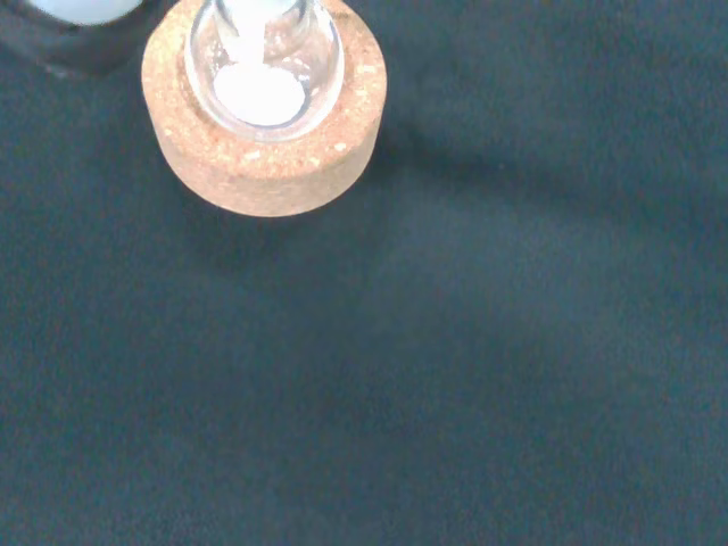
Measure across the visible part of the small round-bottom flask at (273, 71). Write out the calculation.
Real size ~ 4.8 cm
Opposite edges: (187, 71), (344, 71)
Size in pixels = 344 - 187 = 157 px
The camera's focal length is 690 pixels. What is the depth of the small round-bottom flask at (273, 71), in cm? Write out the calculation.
Distance from the camera = focal length * real size / size in pixels = 690 * 4.8 / 157 = 21.1 cm
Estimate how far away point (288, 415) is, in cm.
21.2
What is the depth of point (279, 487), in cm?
20.4
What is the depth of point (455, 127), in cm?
25.6
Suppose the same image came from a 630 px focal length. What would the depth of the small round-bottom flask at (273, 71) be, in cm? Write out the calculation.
Distance from the camera = focal length * real size / size in pixels = 630 * 4.8 / 157 = 19.3 cm
